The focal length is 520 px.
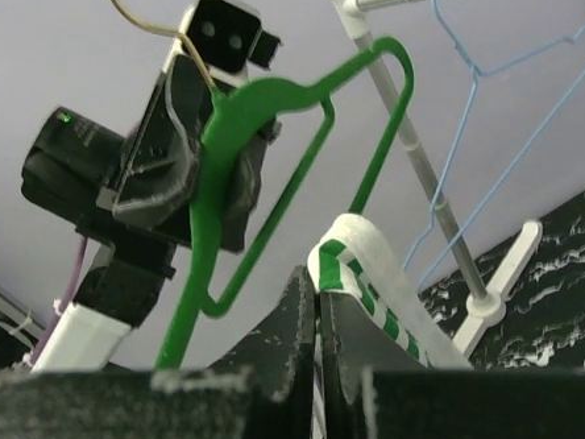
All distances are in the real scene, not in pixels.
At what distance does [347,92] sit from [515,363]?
0.47m

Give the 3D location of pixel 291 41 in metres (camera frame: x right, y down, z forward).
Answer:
(0.000, -0.242, 0.697)

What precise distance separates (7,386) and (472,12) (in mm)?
811

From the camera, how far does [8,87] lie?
2.146ft

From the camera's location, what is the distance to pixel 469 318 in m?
0.82

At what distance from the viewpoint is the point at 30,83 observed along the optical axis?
65.8 cm

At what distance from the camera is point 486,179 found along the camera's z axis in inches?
34.65

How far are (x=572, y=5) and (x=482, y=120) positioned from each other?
0.22m

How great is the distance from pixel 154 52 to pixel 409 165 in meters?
0.42

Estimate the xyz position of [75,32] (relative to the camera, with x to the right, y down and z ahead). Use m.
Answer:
(-0.263, -0.229, 0.638)

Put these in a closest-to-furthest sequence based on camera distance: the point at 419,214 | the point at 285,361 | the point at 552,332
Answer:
the point at 285,361 → the point at 552,332 → the point at 419,214

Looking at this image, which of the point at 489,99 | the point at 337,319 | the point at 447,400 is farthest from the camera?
the point at 489,99

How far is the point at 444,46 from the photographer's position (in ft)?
2.44

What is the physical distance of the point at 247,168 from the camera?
0.23 m

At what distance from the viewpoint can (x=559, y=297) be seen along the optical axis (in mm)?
782

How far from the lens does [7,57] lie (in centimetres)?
63.7

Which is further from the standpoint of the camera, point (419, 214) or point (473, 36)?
point (419, 214)

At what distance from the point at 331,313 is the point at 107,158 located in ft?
0.96

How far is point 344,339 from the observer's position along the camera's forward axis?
91 millimetres

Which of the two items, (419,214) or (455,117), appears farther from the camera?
(419,214)

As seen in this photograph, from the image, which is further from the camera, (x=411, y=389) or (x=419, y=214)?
(x=419, y=214)

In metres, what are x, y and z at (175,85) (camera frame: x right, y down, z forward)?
(-0.063, -0.073, 0.283)

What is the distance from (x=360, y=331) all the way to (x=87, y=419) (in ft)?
0.22
